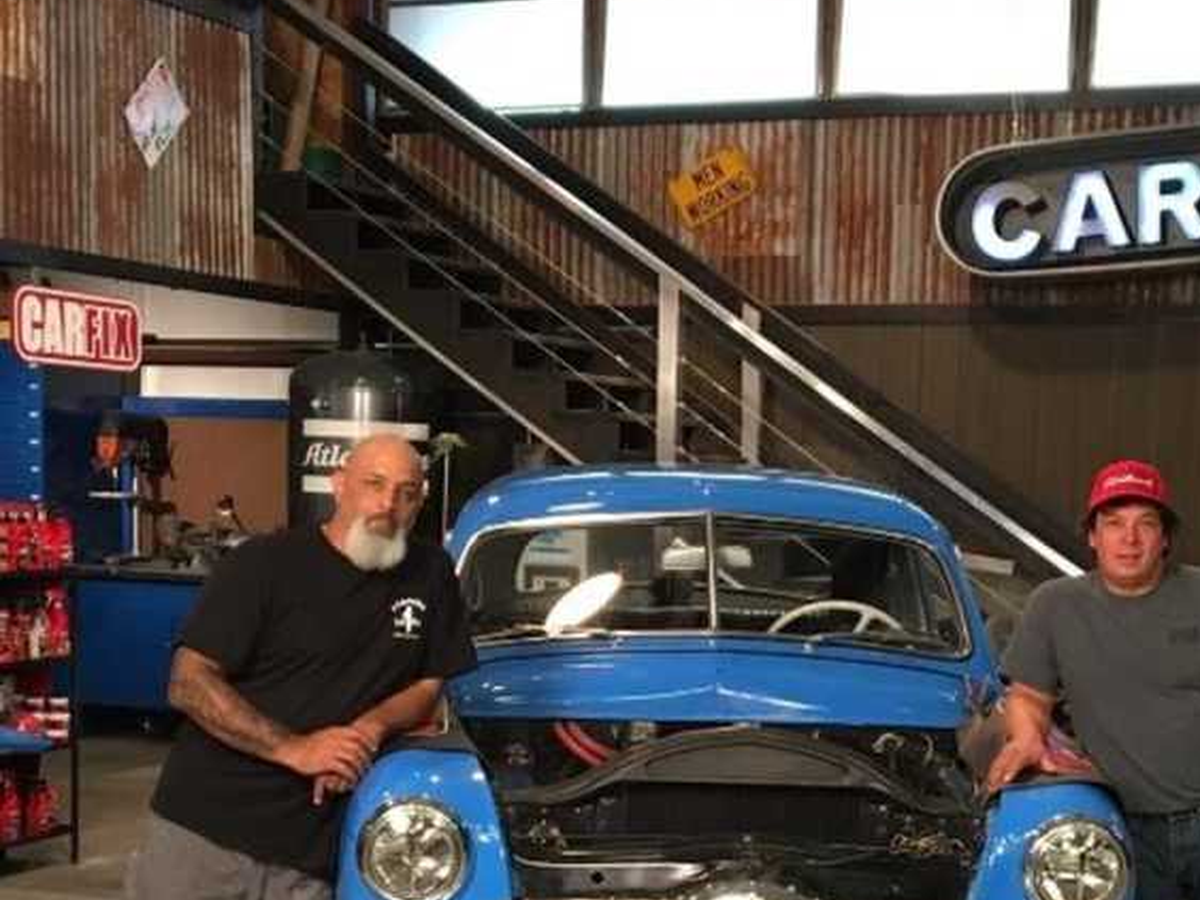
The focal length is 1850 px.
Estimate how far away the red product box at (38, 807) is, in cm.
739.8
